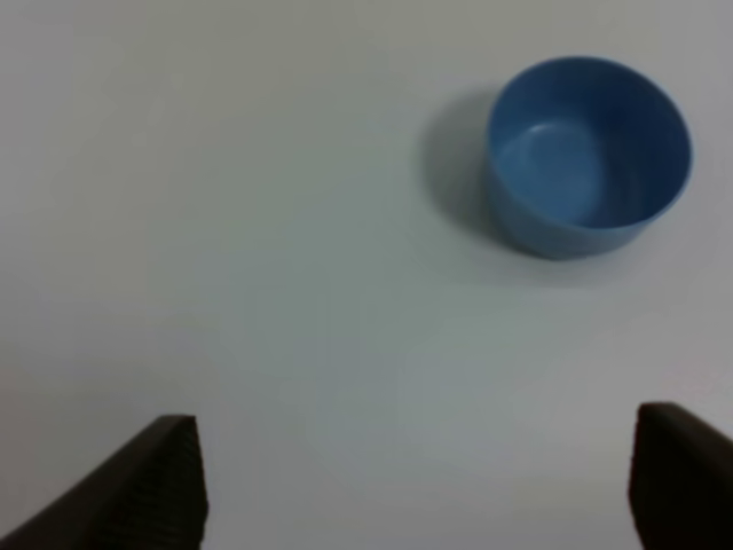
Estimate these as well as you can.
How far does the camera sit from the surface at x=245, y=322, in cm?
roughly 37.0 centimetres
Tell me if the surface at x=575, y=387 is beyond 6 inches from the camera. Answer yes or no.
yes
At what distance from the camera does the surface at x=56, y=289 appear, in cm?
roughly 37.1 centimetres
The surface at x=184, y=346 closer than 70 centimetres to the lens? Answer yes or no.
yes
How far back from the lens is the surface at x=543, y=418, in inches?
roughly 14.1 inches
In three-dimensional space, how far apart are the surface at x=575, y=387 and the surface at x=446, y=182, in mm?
roughly 140 millimetres
